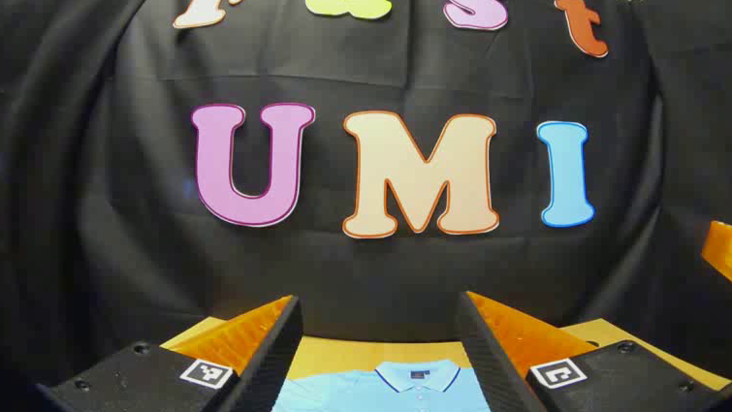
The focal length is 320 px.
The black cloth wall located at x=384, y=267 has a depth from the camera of 64.6 centimeters.
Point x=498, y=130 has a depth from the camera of 64.4 centimeters.
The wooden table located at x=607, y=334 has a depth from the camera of 53.0 centimeters.
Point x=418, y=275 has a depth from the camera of 64.6 centimeters.
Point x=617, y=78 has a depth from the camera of 61.7 centimeters.
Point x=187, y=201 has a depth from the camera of 65.1 centimeters.
